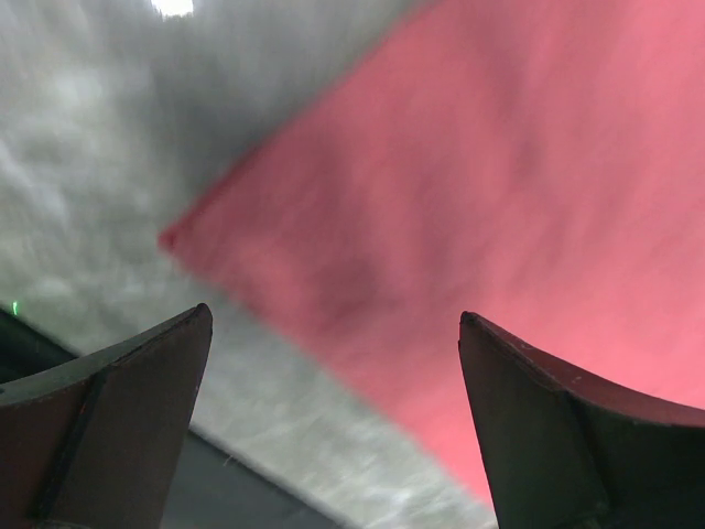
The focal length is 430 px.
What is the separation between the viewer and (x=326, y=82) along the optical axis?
0.123 m

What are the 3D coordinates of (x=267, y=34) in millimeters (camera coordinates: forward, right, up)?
(113, -22, 62)

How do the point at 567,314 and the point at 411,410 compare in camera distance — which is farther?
the point at 411,410

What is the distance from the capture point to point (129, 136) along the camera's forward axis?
0.126m

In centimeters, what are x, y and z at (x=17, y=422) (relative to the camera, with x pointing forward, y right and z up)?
(6.3, -5.0, -2.3)

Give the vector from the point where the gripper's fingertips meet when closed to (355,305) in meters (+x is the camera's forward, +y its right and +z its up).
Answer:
(0.029, 0.008, 0.002)

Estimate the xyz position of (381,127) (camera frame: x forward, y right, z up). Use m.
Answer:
(0.133, 0.010, 0.043)

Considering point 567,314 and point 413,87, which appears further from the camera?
point 567,314

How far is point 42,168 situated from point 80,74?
0.033m

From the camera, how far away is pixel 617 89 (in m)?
0.134

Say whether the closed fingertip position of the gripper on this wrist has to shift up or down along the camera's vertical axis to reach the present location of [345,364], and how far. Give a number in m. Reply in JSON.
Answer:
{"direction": "down", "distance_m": 0.027}

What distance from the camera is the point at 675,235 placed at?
17.6 cm

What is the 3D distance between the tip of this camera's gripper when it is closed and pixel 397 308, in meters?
0.041

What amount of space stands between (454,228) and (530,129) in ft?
0.137

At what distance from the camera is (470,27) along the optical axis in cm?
11.8

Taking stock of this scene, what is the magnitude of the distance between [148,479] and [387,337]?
112 millimetres

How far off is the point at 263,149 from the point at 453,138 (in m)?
0.060

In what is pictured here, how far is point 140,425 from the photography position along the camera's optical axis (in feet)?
0.329

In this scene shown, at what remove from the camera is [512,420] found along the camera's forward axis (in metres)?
0.099

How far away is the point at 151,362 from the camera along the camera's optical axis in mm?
105

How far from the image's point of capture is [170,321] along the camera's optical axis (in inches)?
5.01

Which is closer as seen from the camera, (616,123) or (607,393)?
(607,393)

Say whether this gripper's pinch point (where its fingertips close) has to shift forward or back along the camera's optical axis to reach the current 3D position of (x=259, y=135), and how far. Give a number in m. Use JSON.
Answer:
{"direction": "back", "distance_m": 0.019}

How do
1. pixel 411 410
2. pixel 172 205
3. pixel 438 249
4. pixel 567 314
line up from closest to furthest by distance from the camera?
1. pixel 172 205
2. pixel 438 249
3. pixel 567 314
4. pixel 411 410

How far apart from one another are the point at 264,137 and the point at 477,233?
0.085 m

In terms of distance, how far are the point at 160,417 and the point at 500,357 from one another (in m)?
0.088

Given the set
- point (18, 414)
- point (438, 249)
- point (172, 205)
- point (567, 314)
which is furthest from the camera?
point (567, 314)
